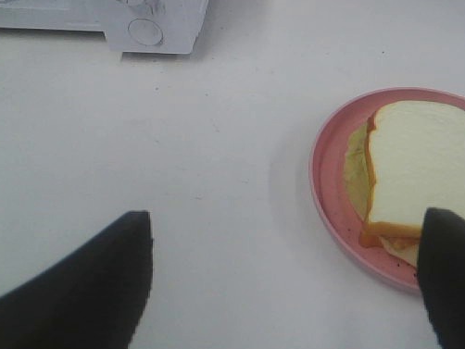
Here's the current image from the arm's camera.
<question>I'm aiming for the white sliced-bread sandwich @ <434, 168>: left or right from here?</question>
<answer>Right, as far as I can tell.</answer>
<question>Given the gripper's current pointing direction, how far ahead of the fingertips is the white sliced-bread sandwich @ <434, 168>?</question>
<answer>0.234 m or so.</answer>
